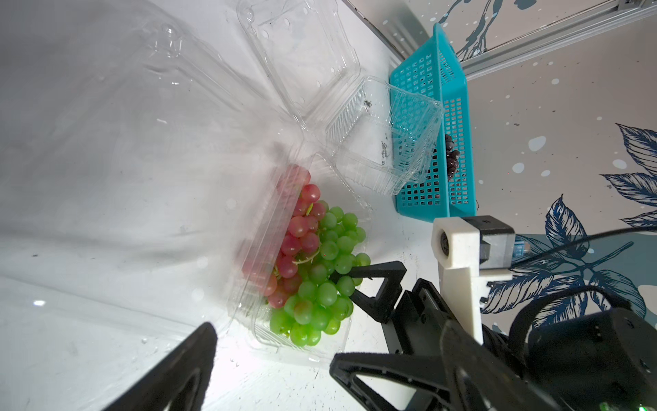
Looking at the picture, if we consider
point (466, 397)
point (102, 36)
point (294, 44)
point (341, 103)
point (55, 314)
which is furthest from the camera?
point (341, 103)

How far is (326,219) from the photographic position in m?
0.245

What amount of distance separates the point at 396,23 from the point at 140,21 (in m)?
0.494

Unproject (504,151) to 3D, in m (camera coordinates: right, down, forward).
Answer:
(0.453, -0.118, 0.589)

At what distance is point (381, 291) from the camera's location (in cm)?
25.1

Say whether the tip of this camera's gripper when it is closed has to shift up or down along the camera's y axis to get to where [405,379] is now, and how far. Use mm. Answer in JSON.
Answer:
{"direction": "down", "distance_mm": 52}

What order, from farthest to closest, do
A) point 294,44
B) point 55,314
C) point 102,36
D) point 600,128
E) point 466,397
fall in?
point 600,128, point 294,44, point 102,36, point 55,314, point 466,397

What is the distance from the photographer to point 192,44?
195 millimetres

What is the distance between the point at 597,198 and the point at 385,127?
46.4 centimetres

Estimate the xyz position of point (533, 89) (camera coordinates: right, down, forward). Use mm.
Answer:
(498, -250, 554)

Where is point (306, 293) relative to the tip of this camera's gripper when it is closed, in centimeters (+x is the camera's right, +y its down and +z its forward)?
(-1.9, 2.7, 11.1)

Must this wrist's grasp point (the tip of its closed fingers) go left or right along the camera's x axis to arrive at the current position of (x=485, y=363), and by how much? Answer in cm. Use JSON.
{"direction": "right", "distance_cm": 4.9}

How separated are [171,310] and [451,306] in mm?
218

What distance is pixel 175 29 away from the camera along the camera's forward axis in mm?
186

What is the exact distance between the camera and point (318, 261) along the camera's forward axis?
0.733ft

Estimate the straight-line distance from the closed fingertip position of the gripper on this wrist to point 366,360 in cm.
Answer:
7.3

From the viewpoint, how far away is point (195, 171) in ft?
0.627

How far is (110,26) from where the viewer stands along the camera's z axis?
6.13 inches

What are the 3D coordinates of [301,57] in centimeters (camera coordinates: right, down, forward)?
(-3.2, -17.0, 29.2)

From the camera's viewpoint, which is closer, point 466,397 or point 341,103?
point 466,397

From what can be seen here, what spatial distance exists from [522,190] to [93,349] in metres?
0.756

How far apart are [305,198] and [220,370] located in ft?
0.515

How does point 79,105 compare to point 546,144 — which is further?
point 546,144

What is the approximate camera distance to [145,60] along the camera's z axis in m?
0.169

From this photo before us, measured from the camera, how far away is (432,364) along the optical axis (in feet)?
0.473

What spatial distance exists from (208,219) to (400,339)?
0.204 m

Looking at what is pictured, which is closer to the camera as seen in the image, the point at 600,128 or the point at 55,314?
the point at 55,314
